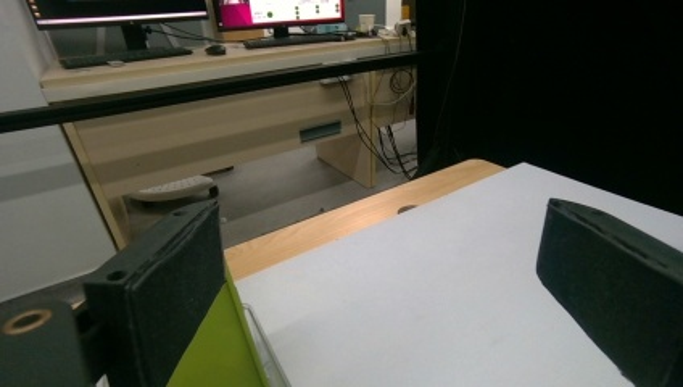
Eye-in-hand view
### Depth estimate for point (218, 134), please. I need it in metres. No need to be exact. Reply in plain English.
From the viewpoint of this photo, point (218, 134) is 1.4 meters away.

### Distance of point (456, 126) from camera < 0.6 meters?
no

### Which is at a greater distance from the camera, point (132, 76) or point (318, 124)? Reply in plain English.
Depth comparison of point (132, 76) and point (318, 124): the farther is point (318, 124).

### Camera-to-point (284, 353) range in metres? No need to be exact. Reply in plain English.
Seen from the camera, point (284, 353) lies at a depth of 0.3 meters.

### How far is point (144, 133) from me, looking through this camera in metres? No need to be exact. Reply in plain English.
The depth of point (144, 133) is 1.2 meters.

